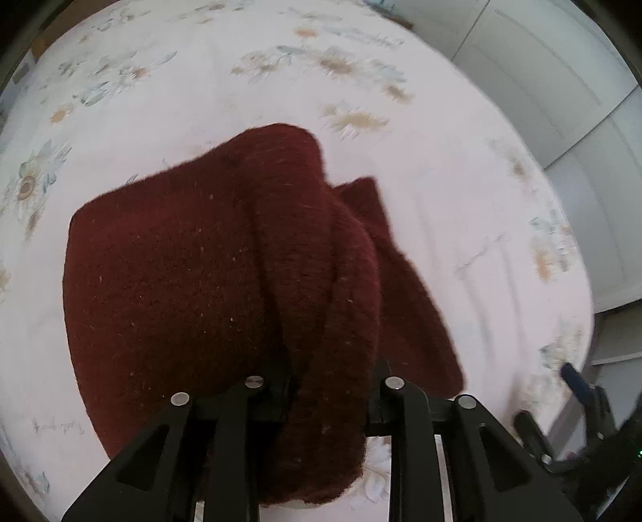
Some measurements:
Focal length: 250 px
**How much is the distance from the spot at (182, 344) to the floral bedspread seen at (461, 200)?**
30.2 cm

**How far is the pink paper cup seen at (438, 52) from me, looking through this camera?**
no pink paper cup in view

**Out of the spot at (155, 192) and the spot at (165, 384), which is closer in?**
the spot at (165, 384)

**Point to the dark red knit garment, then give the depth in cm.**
(200, 281), 10.5 cm

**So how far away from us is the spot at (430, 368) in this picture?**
15.0 cm

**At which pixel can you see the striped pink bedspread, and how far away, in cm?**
no striped pink bedspread in view

